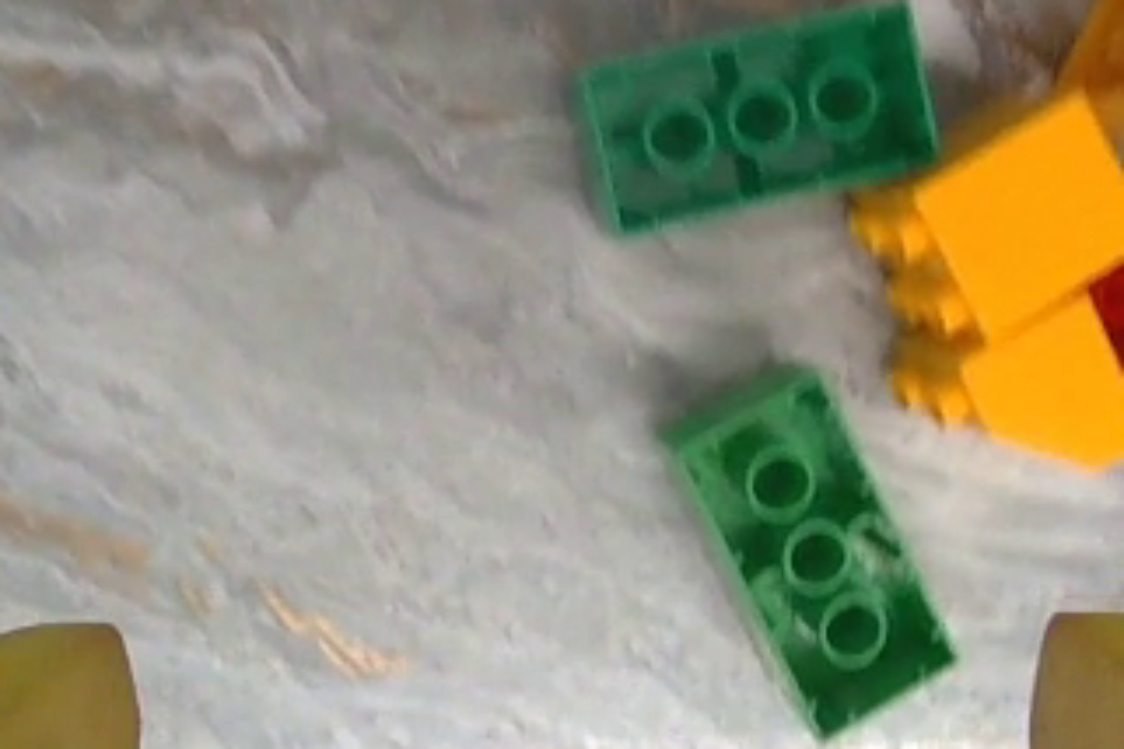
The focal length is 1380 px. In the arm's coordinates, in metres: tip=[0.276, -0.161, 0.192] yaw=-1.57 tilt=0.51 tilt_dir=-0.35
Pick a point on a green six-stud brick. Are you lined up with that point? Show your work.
Green six-stud brick: pixel (814, 547)
Going straight down, the gripper lands at: (411, 388)
Gap right in the picture: about 0.077 m
Gap up in the picture: about -0.031 m
Picture right, in the arm's axes = (cos(yaw), sin(yaw)) = (cos(-1.57), sin(-1.57)) = (0.001, -1.000)
Picture up, in the arm's axes = (-sin(yaw), cos(yaw)) = (1.000, 0.001)
Move = gap right * picture right + gap up * picture up = 0.077 * (0.001, -1.000) + (-0.031) * (1.000, 0.001) = (-0.031, -0.077) m
Goal = tip + move = (0.276, -0.161) + (-0.031, -0.077) = (0.245, -0.238) m
Distance to move = sqrt((-0.031)^2 + (-0.077)^2) = 0.083 m
Lined up (within 0.02 m)? 0.083 >= 0.02, so no
